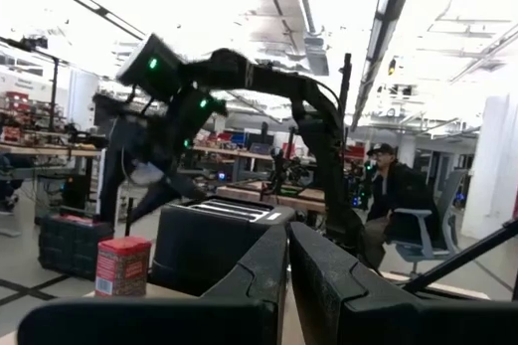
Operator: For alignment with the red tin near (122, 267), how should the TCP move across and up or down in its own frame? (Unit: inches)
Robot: Left: 7.8 in, down: 8.1 in.
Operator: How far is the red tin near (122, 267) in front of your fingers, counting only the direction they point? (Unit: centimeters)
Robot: 27.5 cm.
